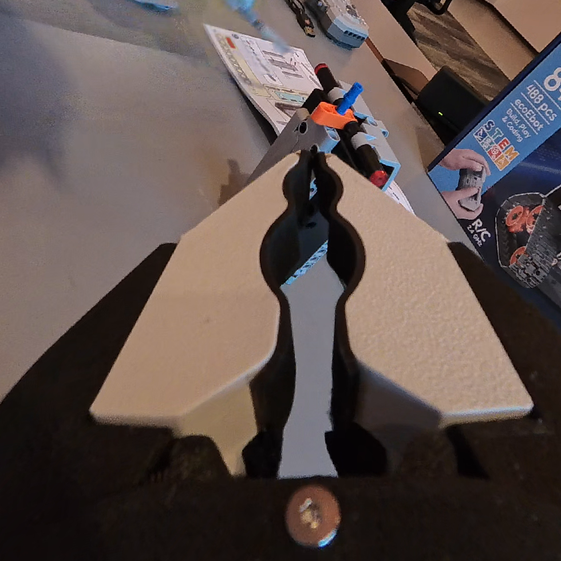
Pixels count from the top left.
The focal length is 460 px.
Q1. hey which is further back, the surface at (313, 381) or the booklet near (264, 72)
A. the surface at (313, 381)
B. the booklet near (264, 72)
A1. B

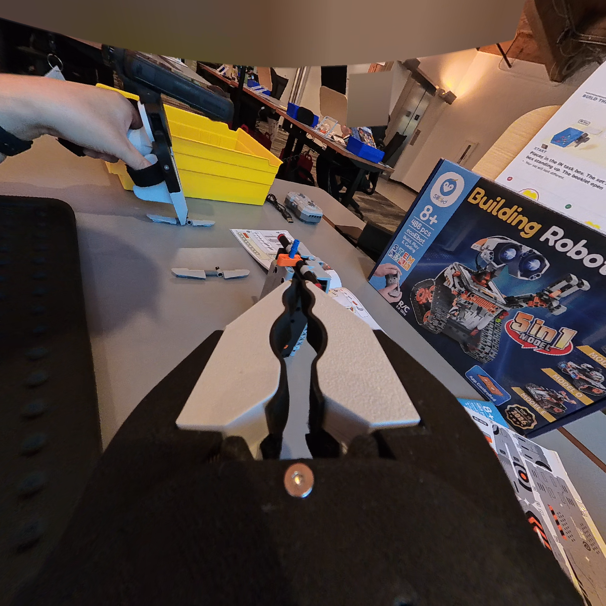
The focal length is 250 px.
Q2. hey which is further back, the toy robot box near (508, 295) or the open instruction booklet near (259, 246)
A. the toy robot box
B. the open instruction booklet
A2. B

